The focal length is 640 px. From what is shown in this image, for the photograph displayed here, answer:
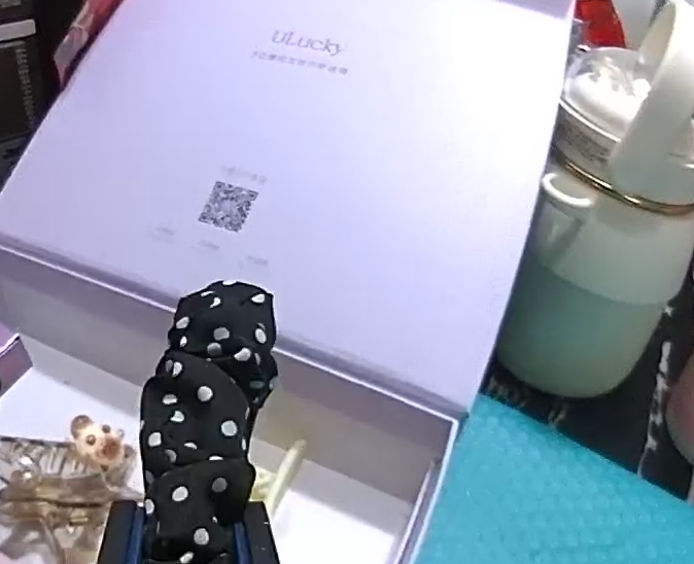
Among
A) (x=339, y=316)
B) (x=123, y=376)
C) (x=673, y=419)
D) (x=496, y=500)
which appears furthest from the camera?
(x=673, y=419)

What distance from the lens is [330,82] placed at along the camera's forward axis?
0.261 meters

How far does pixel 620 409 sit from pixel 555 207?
13.0 centimetres

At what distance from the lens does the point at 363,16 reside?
0.276 metres

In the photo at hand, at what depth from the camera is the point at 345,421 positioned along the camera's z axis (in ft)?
0.751

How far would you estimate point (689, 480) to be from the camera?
0.946 ft

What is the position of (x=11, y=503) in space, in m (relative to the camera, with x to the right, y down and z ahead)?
(-0.118, 0.079, 0.193)

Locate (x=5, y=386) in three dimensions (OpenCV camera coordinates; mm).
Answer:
(-87, 26, 144)

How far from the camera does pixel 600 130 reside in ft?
0.780

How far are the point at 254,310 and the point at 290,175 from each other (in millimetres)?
120

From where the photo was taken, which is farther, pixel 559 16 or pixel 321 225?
pixel 559 16

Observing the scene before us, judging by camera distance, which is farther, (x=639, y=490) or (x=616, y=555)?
(x=639, y=490)

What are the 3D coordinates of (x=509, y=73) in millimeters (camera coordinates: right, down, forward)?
(73, -89, 257)

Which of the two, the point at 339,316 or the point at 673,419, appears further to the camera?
the point at 673,419

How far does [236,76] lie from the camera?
0.267 metres

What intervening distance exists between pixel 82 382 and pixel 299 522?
11.7 centimetres

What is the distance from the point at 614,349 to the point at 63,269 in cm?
25.1

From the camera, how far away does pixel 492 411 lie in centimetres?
27.9

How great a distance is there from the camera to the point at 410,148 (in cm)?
24.6

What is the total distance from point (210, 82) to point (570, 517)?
0.241 meters

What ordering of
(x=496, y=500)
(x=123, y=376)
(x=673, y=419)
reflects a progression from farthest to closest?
(x=673, y=419)
(x=123, y=376)
(x=496, y=500)

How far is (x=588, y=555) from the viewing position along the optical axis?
23.1cm

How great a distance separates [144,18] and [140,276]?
0.145 metres
